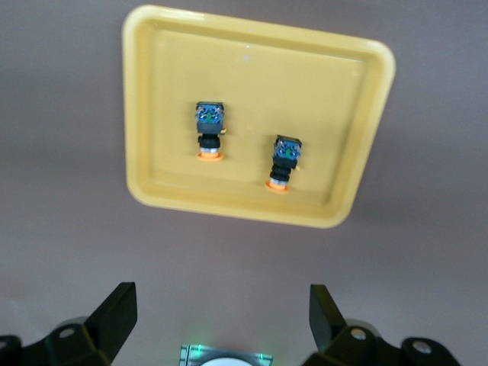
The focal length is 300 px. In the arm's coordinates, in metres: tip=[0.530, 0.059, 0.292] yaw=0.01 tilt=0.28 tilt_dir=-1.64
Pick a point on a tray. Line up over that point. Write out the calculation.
Tray: pixel (314, 87)
Going straight down, the gripper lands at: (240, 147)
Gap right in the picture ≈ 0.103 m
Gap up in the picture ≈ 0.085 m
Picture right, in the arm's axes = (cos(yaw), sin(yaw)) = (cos(0.01), sin(0.01)) = (1.000, 0.010)
Picture up, in the arm's axes = (-sin(yaw), cos(yaw)) = (-0.010, 1.000)
Move = gap right × picture right + gap up × picture up = 0.103 × (1.000, 0.010) + 0.085 × (-0.010, 1.000) = (0.102, 0.086) m
Goal = tip + move = (0.530, 0.059) + (0.102, 0.086) = (0.632, 0.145) m
Length of the move = √(0.102² + 0.086²) = 0.133 m
Lined up before moving (within 0.02 m)? 0.133 ≥ 0.02, so no
